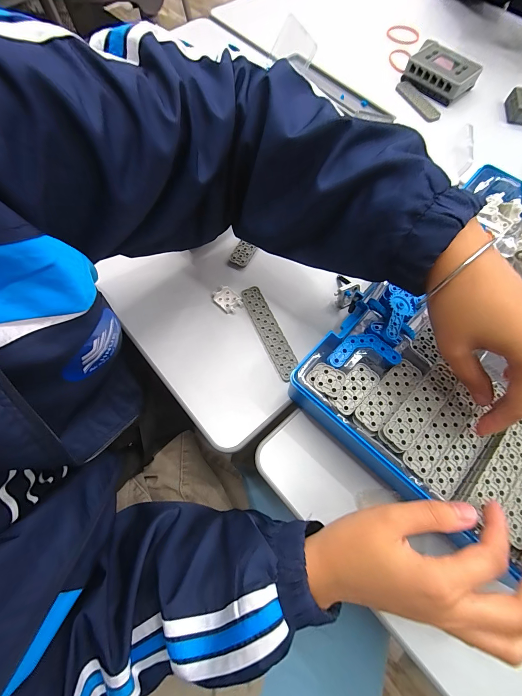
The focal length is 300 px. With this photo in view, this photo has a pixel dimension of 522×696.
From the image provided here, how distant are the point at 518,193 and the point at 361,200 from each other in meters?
0.27

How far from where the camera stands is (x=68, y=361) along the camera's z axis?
0.21 metres

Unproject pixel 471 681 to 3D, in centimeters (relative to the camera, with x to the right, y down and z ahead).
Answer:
(17.4, 27.5, 24.5)

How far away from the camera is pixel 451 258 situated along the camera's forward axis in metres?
0.19

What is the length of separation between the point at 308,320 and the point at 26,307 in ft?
0.89

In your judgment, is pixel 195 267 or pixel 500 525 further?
pixel 195 267

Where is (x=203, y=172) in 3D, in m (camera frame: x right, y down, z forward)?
(-0.046, -0.142, 0.240)

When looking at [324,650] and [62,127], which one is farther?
[324,650]

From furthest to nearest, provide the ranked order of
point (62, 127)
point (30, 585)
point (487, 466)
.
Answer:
1. point (487, 466)
2. point (30, 585)
3. point (62, 127)

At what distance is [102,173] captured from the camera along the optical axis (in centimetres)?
18.9

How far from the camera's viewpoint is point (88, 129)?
6.61 inches

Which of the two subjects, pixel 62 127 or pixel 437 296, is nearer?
pixel 62 127

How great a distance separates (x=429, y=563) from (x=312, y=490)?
11.8 cm

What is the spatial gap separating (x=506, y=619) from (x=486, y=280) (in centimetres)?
21.1

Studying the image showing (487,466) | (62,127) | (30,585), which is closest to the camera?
(62,127)

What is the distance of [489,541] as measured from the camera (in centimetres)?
19.8

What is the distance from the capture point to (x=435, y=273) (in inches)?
7.92

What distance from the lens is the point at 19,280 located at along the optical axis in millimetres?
163

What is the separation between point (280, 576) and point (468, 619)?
122 mm

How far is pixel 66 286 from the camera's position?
0.595ft

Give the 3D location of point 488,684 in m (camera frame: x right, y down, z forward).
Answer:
(0.188, 0.278, 0.244)

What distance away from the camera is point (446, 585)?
0.18 m

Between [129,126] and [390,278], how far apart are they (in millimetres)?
209
